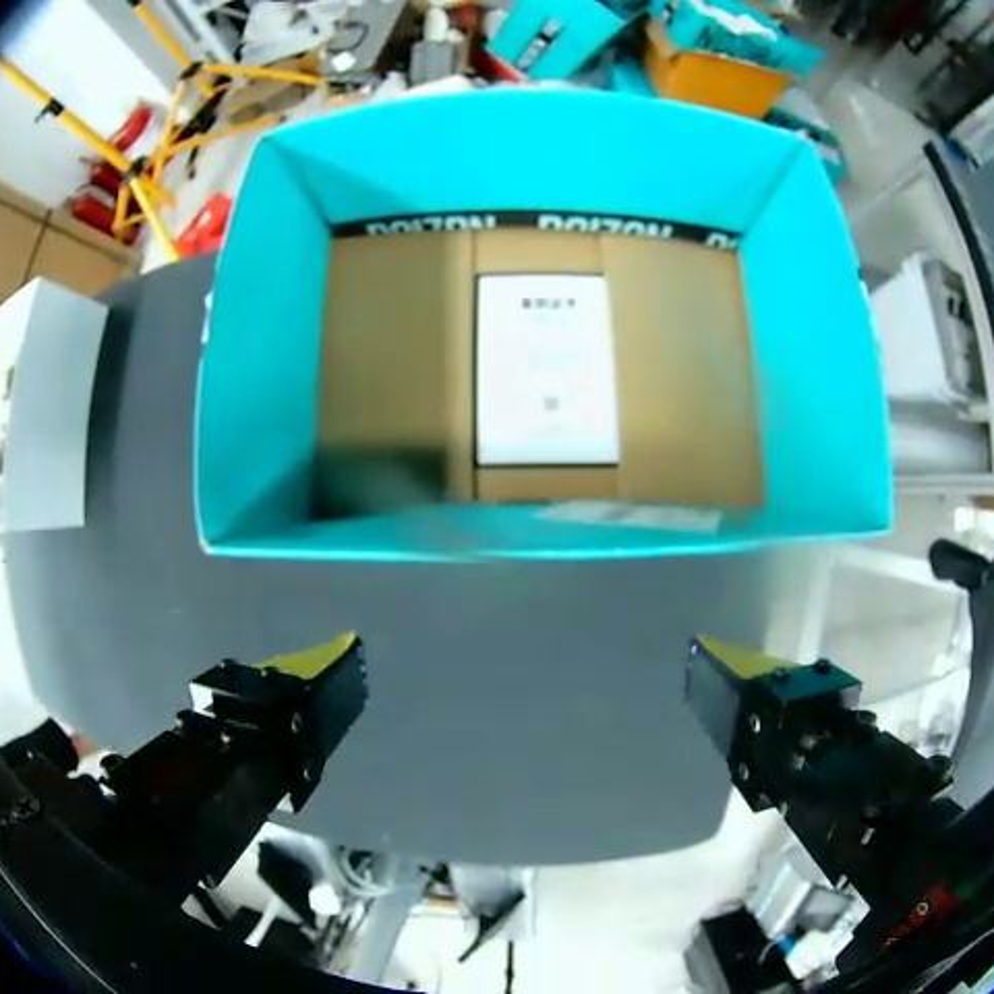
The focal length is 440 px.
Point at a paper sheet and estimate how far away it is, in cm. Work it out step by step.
Position in the image: (545, 367)
Edges: (478, 370), (617, 368)
Size in pixels = √((617 - 478)² + (370 - 368)²) = 139 px
True size ≈ 11.3 cm
Distance from the camera = focal length × true size / size in pixels = 440 × 11.3 / 139 = 35.8 cm
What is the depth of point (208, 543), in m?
0.19
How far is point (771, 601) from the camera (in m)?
0.35
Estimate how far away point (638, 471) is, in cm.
34.8
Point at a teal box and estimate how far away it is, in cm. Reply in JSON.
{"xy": [529, 179], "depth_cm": 28.0}
